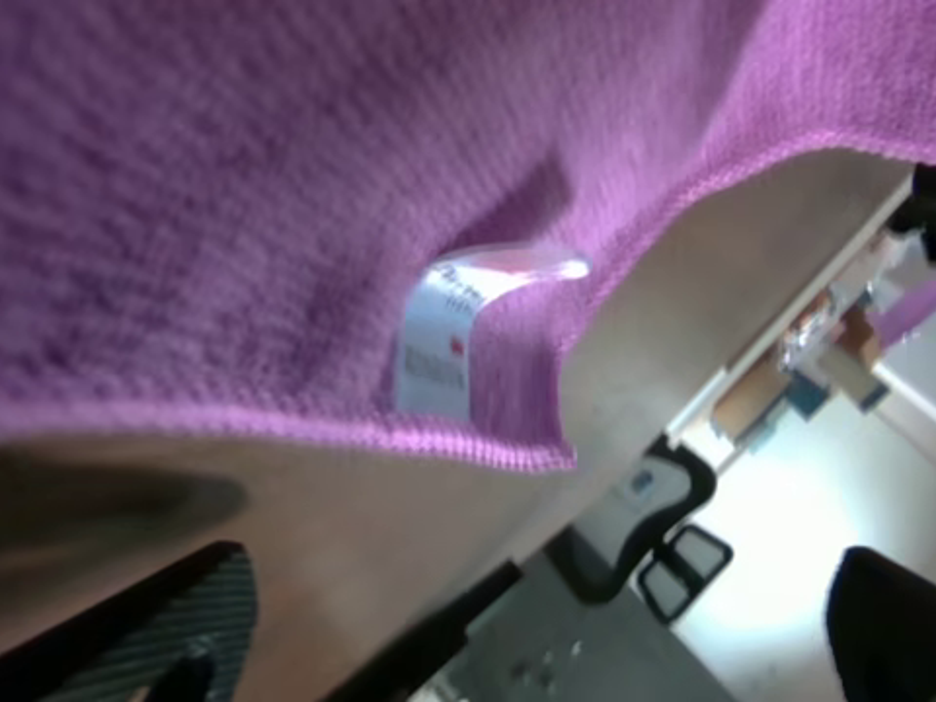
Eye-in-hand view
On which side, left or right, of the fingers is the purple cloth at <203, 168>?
left
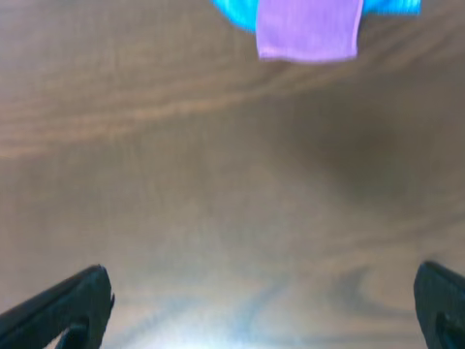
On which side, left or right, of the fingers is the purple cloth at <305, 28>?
right
